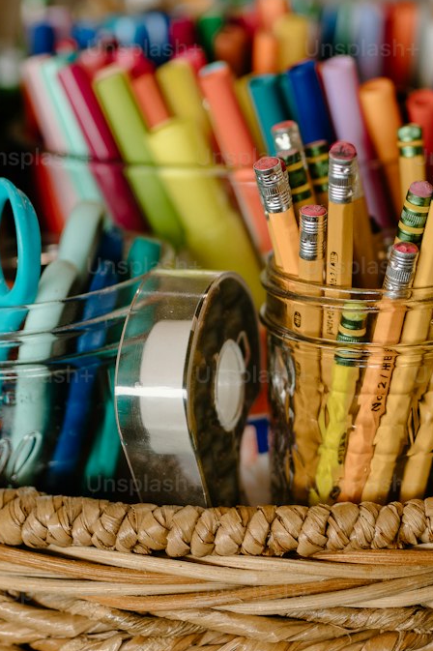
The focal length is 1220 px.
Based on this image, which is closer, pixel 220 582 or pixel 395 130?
pixel 220 582

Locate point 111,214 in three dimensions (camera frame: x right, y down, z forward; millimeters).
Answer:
(-47, -50, 550)

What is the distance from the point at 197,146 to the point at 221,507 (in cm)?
17

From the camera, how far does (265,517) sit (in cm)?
41

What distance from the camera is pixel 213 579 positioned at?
0.40 meters

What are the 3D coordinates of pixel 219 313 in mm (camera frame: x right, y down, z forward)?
(1, -4, 450)

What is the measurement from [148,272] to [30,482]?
0.30 ft

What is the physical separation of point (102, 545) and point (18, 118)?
0.29m

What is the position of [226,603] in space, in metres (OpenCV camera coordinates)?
(0.00, 0.09, 0.41)

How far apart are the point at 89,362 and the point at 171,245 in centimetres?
9

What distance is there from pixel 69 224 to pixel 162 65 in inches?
5.3

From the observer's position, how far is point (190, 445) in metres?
0.43

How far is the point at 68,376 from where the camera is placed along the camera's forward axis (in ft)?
1.52

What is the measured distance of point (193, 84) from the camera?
537mm

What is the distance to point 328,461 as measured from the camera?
435 mm

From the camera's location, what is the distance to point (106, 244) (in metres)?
0.50

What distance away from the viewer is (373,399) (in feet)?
1.38

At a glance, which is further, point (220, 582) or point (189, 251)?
point (189, 251)

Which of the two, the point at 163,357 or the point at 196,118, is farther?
the point at 196,118

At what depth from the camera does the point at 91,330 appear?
463 millimetres

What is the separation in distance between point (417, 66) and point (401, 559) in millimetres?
337
